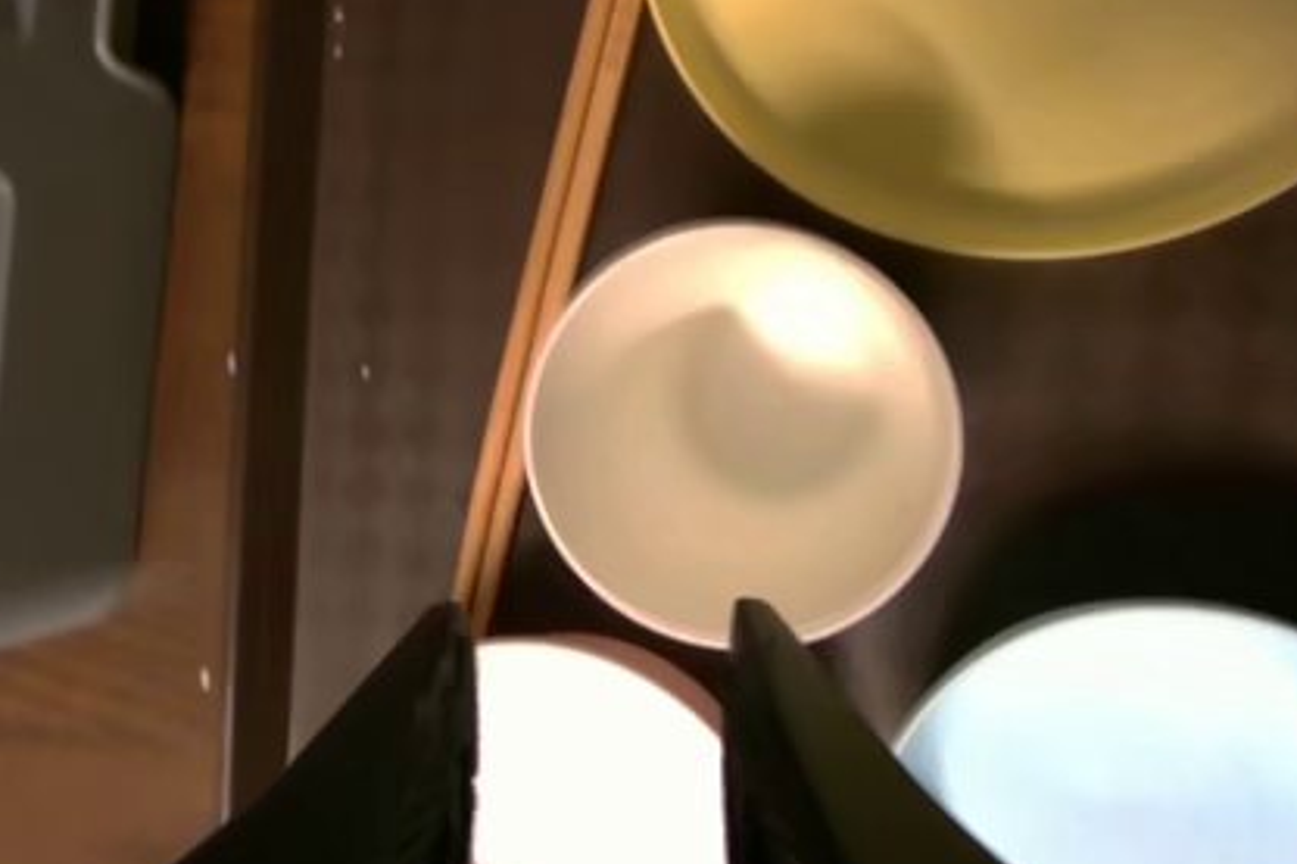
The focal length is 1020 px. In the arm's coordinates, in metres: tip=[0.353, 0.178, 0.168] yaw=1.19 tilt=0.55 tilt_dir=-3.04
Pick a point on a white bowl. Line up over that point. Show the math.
White bowl: pixel (743, 416)
Spot straight below the gripper: (767, 495)
Gap right in the picture ≈ -0.007 m
Gap up in the picture ≈ 0.019 m
Picture right, in the arm's axes = (cos(yaw), sin(yaw)) = (cos(1.19), sin(1.19)) = (0.372, 0.928)
Picture up, in the arm's axes = (-sin(yaw), cos(yaw)) = (-0.928, 0.372)
Move = gap right × picture right + gap up × picture up = -0.007 × (0.372, 0.928) + 0.019 × (-0.928, 0.372) = (-0.020, 0.001) m
New position = tip + move = (0.353, 0.178) + (-0.020, 0.001) = (0.333, 0.179) m
Length of the move = √((-0.020)² + 0.001²) = 0.02002 m
Lined up before moving (within 0.02 m)? 0.02002 ≥ 0.02, so no
